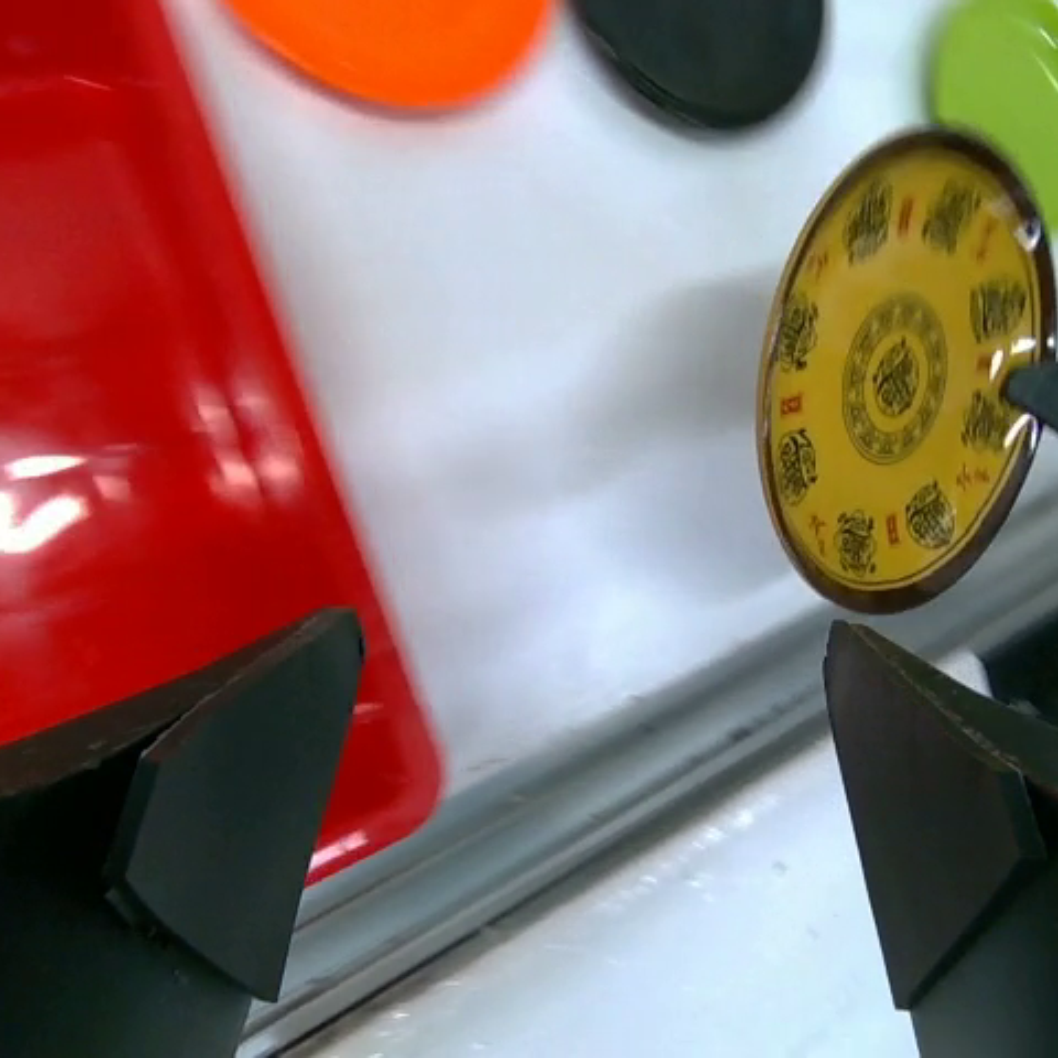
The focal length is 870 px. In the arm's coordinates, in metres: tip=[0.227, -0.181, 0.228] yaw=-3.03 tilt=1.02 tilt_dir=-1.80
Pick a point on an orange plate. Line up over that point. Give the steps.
Orange plate: at (397, 54)
Where the gripper would land: (387, 608)
Gap right in the picture ≈ 0.014 m
Gap up in the picture ≈ 0.221 m
Picture right, in the arm's axes = (cos(yaw), sin(yaw)) = (cos(-3.03), sin(-3.03)) = (-0.994, -0.111)
Picture up, in the arm's axes = (-sin(yaw), cos(yaw)) = (0.111, -0.994)
Move = gap right · picture right + gap up · picture up = 0.014 · (-0.994, -0.111) + 0.221 · (0.111, -0.994) = (0.011, -0.221) m
Goal = tip + move = (0.227, -0.181) + (0.011, -0.221) = (0.238, -0.402) m
Distance to move = √(0.011² + (-0.221)²) = 0.221 m
Lined up to begin with (within 0.02 m)? 0.221 ≥ 0.02, so no
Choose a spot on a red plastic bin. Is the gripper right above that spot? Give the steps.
Red plastic bin: at (128, 505)
Where the gripper would land: (387, 608)
Gap right in the picture ≈ -0.075 m
Gap up in the picture ≈ 0.034 m
Picture right, in the arm's axes = (cos(yaw), sin(yaw)) = (cos(-3.03), sin(-3.03)) = (-0.994, -0.111)
Picture up, in the arm's axes = (-sin(yaw), cos(yaw)) = (0.111, -0.994)
Move = gap right · picture right + gap up · picture up = -0.075 · (-0.994, -0.111) + 0.034 · (0.111, -0.994) = (0.078, -0.025) m
Goal = tip + move = (0.227, -0.181) + (0.078, -0.025) = (0.305, -0.206) m
Distance to move = √(0.078² + (-0.025)²) = 0.082 m
Lined up (within 0.02 m)? 0.082 ≥ 0.02, so no
